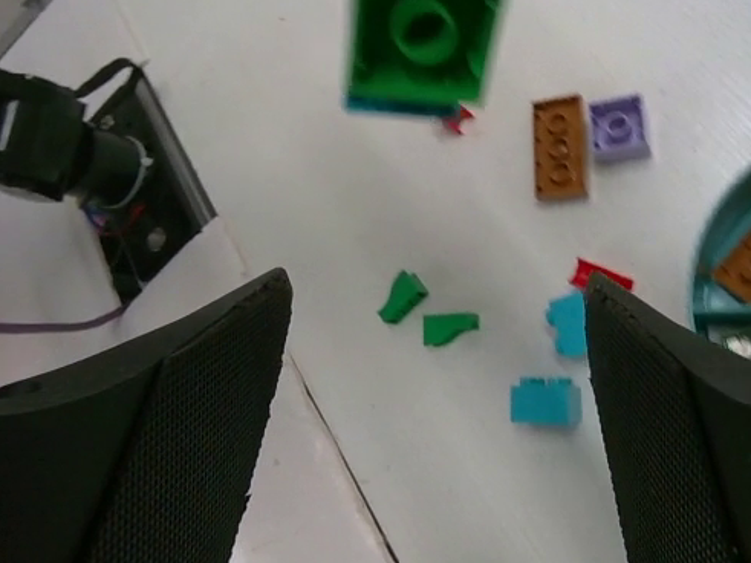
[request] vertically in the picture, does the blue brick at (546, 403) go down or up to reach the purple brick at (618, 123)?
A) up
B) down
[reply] A) up
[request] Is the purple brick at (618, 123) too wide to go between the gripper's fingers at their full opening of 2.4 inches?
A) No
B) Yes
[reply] A) No
